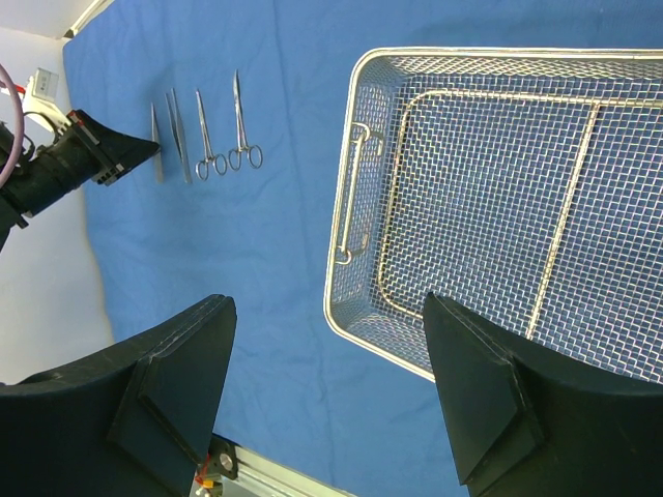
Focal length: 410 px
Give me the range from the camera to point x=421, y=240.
0.388m
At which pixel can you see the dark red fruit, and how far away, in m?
not in the image
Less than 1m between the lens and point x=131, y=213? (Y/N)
Y
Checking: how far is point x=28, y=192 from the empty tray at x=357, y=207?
0.412m
